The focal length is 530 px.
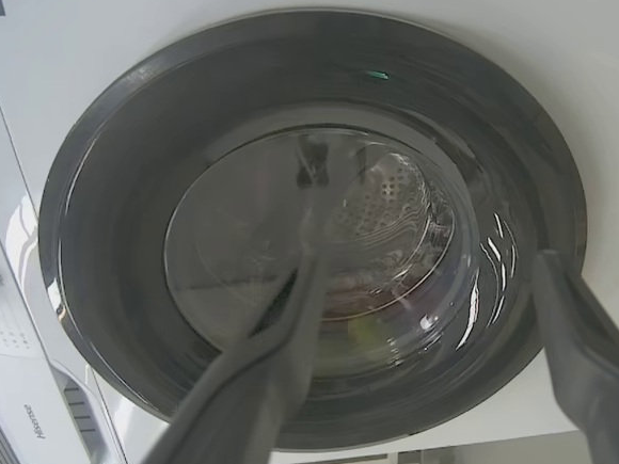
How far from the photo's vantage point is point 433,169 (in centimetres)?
45.6

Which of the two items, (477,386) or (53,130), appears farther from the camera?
(477,386)

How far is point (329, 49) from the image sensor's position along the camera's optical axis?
14.09 inches

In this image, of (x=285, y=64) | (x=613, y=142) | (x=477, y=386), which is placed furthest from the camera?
(x=477, y=386)

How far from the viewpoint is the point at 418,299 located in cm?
56.0

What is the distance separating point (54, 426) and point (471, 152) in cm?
51.7

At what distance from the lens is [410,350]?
1.856ft

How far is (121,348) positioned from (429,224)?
0.31m

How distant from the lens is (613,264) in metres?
0.50

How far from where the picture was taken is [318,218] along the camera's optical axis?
523 mm

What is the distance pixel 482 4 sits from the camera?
0.37 meters

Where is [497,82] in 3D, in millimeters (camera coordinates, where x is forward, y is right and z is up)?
(367, 138, 110)

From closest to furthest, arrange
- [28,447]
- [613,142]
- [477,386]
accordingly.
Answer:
[613,142] < [477,386] < [28,447]

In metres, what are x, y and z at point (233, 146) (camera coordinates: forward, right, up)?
(0.432, -0.060, 0.068)

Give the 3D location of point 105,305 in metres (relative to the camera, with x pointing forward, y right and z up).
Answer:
(0.503, -0.173, -0.062)

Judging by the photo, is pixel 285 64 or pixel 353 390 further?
pixel 353 390

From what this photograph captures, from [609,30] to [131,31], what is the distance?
0.37m

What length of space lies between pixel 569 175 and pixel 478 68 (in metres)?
0.13

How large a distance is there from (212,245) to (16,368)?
0.23 meters

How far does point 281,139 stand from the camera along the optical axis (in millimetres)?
462

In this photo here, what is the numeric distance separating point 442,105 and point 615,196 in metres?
0.21

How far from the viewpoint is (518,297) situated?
490 mm

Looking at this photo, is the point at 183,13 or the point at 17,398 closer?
the point at 183,13
